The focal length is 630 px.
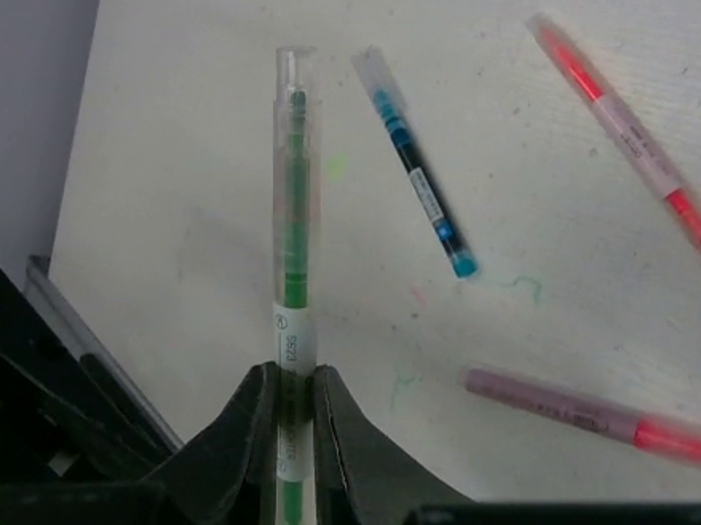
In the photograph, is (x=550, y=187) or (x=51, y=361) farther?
(x=550, y=187)

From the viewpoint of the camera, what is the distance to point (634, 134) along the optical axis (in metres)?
0.25

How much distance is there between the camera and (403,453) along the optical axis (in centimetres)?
9.2

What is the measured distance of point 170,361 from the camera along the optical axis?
0.49 meters

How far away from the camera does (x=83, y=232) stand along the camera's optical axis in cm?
62.1

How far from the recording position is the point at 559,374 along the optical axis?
0.27 meters

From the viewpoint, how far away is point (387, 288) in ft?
1.12

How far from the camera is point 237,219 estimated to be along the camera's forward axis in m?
0.44

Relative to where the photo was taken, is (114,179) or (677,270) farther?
(114,179)

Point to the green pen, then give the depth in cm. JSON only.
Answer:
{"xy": [293, 224], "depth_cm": 12.8}

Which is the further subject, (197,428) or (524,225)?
(197,428)

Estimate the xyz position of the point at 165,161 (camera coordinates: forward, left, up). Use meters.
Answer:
(0.510, 0.154, 0.083)

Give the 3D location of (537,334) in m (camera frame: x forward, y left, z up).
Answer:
(0.281, -0.081, -0.031)

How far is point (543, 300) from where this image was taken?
27.9cm

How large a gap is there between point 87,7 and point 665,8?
58.8 centimetres

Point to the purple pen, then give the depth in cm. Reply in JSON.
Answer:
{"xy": [617, 425], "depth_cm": 24.9}

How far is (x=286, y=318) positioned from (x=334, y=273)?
0.23 m

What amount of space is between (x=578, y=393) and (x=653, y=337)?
0.04m

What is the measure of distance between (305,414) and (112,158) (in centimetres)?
50.6
